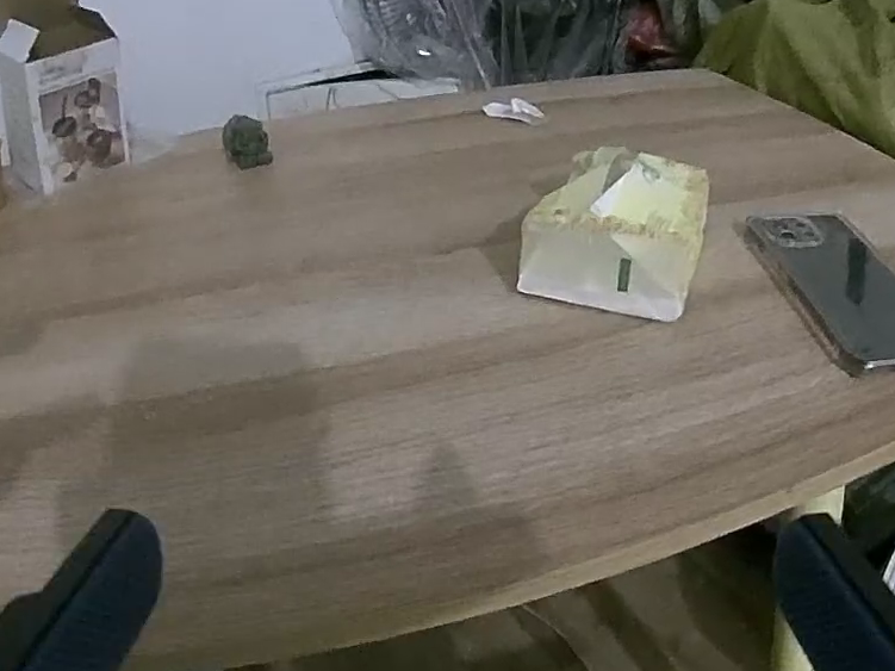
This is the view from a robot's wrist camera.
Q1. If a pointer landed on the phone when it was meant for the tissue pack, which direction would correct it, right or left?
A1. left

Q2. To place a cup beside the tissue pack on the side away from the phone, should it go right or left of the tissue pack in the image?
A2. left

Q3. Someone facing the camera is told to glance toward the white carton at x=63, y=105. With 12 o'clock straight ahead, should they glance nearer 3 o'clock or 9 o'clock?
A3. 3 o'clock

